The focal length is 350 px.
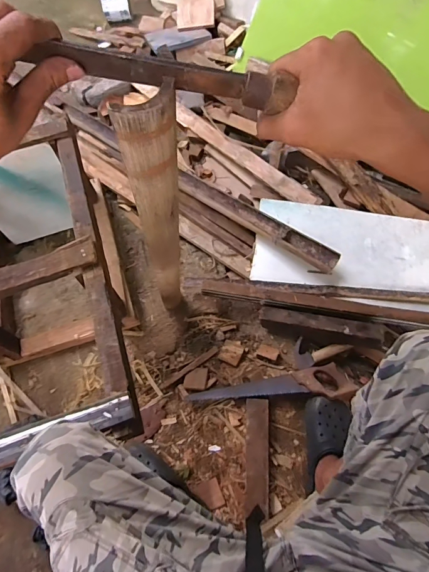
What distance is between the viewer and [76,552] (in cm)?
43.8

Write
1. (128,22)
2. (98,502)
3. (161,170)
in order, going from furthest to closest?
1. (128,22)
2. (98,502)
3. (161,170)

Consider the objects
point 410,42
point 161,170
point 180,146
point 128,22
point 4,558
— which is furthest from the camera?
point 128,22

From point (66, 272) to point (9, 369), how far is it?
19.09 inches

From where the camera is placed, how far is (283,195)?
114.2cm

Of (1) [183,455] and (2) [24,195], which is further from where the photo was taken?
(2) [24,195]

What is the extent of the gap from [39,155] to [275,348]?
860 millimetres

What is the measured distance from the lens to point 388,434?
1.748 ft

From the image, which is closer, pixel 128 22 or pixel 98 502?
pixel 98 502

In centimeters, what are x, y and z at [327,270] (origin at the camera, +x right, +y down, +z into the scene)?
(30.8, -4.2, 96.3)

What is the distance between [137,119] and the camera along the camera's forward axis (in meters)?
0.270

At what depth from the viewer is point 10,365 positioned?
1045mm

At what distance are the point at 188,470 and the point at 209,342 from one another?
0.350 metres

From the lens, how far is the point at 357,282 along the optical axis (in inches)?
41.80

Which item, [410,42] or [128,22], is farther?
[128,22]

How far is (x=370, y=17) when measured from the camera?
1.068 m

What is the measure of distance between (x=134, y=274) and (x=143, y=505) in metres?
0.771

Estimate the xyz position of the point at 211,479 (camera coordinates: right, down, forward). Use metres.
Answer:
(-0.007, 0.491, 0.894)

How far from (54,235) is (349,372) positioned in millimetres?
1067

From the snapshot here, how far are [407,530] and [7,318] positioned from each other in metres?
1.088

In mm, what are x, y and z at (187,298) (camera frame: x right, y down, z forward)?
(-83, 40, 1098)

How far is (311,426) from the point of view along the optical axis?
883 millimetres

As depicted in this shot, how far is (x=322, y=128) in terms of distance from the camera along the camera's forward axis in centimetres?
26.0
